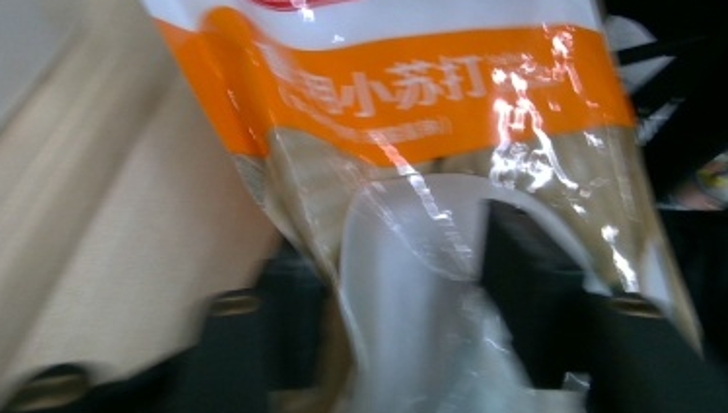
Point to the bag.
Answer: (425, 102)
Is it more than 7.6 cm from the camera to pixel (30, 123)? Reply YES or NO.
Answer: YES
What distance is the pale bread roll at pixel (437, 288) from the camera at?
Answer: I'd need a view that shows the pale bread roll, and this one doesn't.
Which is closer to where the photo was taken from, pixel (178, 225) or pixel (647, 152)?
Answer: pixel (178, 225)
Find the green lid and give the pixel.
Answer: I don't see a green lid.
